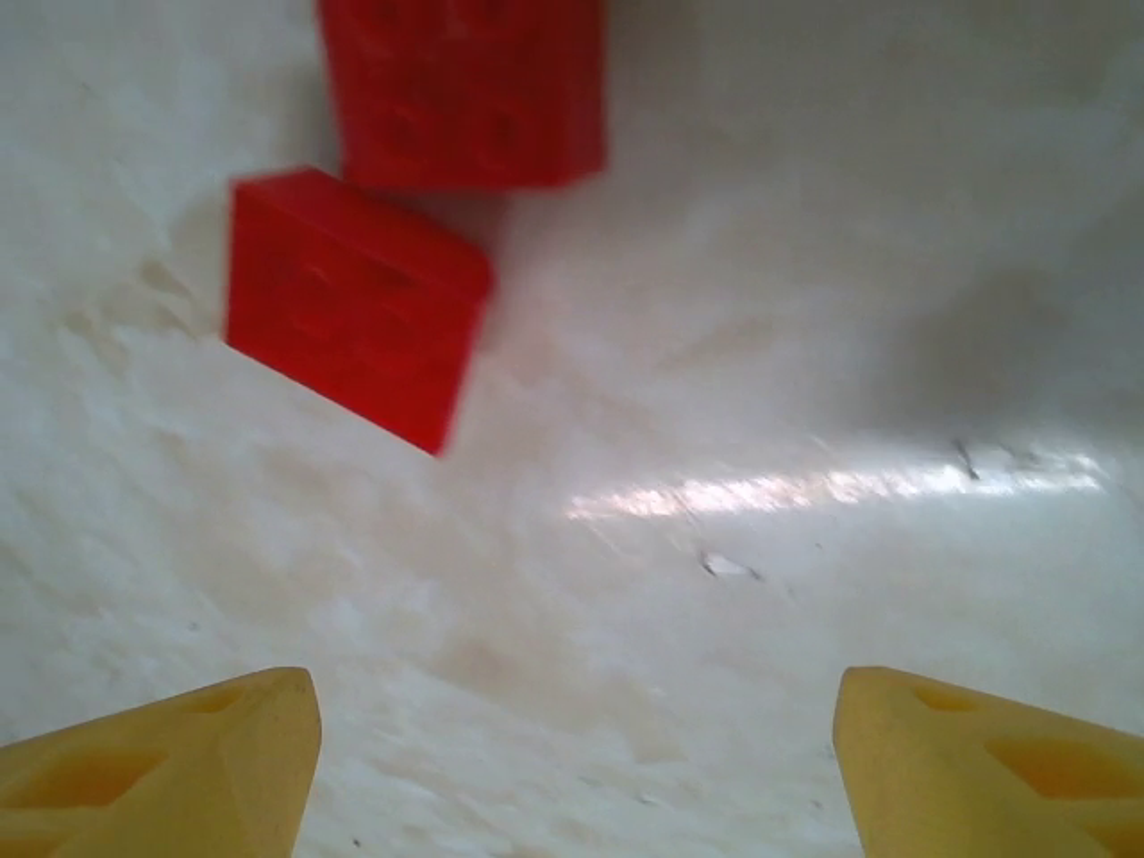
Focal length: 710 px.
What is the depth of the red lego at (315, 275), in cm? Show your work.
Real span ≈ 4.7 cm
Endpoints: (233, 231), (469, 358)
Span in the image = √((469 − 233)² + (358 − 231)²) = 268 px
Depth = focal length × real span ÷ span in the image = 710 × 4.7 ÷ 268 = 12.5 cm
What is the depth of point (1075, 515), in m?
0.113
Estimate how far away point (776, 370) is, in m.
0.120
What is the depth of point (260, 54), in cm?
12.7
